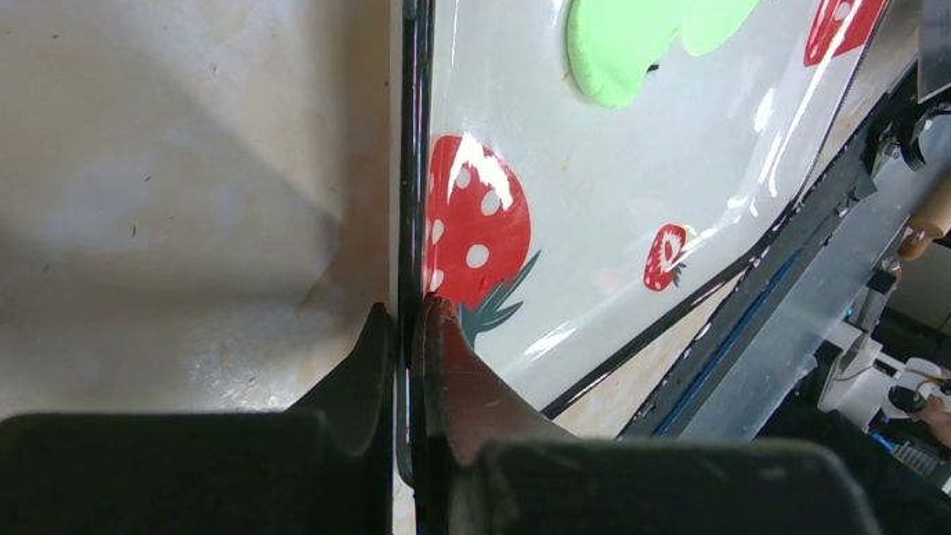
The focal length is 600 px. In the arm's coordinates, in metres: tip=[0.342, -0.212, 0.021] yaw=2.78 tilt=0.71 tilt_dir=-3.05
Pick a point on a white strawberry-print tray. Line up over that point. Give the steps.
White strawberry-print tray: pixel (601, 209)
Where the gripper would land: (394, 298)
Gap right in the image ≈ 0.087 m
Gap up in the image ≈ -0.006 m (measured in the arm's xy plane; from this camera angle, the point appears above the landing spot)
Image right, in the arm's axes = (cos(yaw), sin(yaw)) = (cos(2.78), sin(2.78)) = (-0.935, 0.354)
Image up, in the arm's axes = (-sin(yaw), cos(yaw)) = (-0.354, -0.935)
Move = gap right * image right + gap up * image up = 0.087 * (-0.935, 0.354) + (-0.006) * (-0.354, -0.935) = (-0.079, 0.036) m
Target = tip + move = (0.342, -0.212) + (-0.079, 0.036) = (0.263, -0.176) m
Distance to move = sqrt((-0.079)^2 + 0.036^2) = 0.087 m
Already lined up (within 0.02 m)? 0.087 >= 0.02, so no
